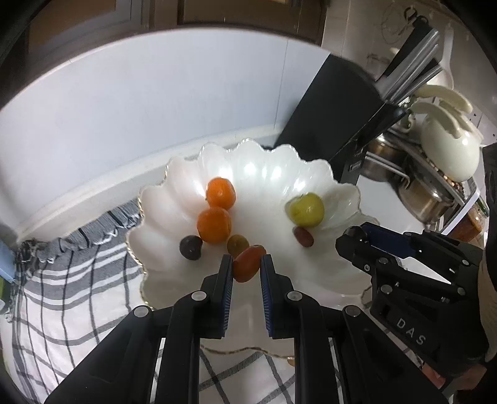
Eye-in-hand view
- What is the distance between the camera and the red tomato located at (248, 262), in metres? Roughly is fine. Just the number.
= 0.12
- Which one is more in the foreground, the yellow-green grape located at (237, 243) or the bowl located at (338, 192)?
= yellow-green grape
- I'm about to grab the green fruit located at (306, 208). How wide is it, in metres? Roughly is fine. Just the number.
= 0.05
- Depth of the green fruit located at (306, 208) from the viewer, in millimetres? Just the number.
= 235
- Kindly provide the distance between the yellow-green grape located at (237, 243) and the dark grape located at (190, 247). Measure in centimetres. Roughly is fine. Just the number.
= 5
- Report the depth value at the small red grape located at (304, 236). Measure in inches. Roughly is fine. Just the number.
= 9
